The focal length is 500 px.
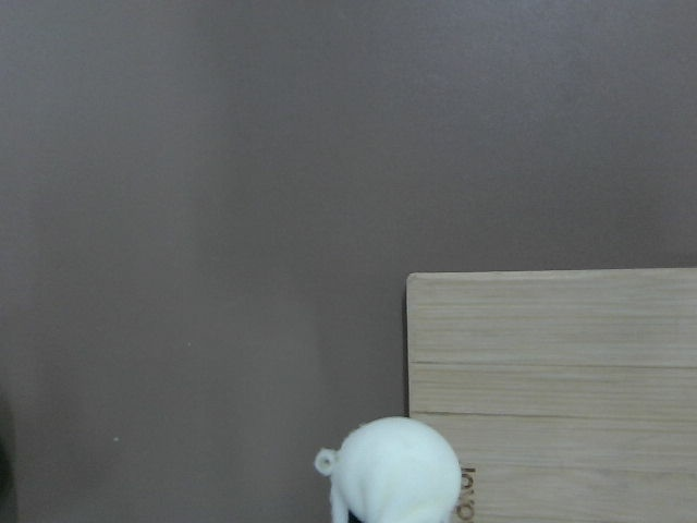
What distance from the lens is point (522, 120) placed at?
24.6cm

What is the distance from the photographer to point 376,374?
25.7cm

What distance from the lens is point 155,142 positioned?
280mm

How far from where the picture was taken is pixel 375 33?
10.22 inches

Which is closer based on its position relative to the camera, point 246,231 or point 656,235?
point 656,235

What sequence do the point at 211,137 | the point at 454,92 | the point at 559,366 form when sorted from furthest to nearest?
the point at 211,137, the point at 454,92, the point at 559,366

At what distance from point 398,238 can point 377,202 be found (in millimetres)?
21

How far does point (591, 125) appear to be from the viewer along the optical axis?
240 millimetres

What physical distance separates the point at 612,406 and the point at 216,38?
269 mm

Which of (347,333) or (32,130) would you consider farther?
(32,130)

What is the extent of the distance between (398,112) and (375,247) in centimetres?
7.0

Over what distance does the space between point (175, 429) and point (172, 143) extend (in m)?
0.158

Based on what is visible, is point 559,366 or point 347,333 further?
point 347,333

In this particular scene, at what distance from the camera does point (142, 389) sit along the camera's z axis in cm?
28.0

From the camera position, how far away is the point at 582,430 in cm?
22.4

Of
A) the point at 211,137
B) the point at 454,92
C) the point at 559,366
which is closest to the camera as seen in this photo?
the point at 559,366

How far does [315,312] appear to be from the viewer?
10.37 inches

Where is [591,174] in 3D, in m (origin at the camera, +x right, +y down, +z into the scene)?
(0.116, -0.041, 0.240)

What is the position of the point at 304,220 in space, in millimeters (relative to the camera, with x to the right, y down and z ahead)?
(-24, -21, 265)

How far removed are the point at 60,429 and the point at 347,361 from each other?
0.571 feet

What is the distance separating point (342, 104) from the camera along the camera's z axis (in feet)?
0.860

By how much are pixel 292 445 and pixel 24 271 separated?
0.186 meters

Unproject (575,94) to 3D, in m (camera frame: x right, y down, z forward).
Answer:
(0.109, -0.080, 0.242)
